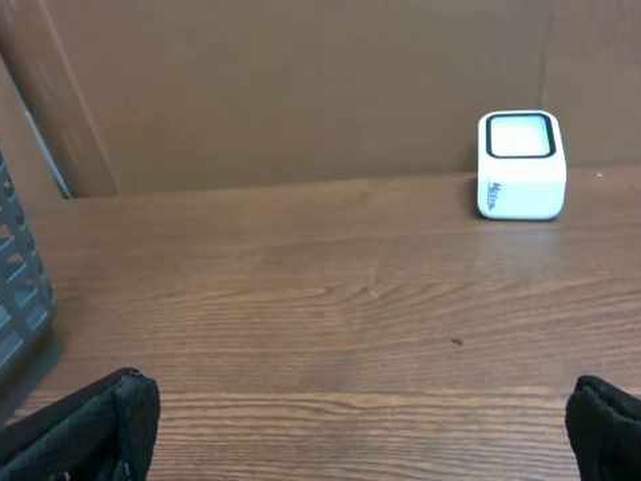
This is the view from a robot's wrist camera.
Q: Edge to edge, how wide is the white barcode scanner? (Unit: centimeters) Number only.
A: 8.8
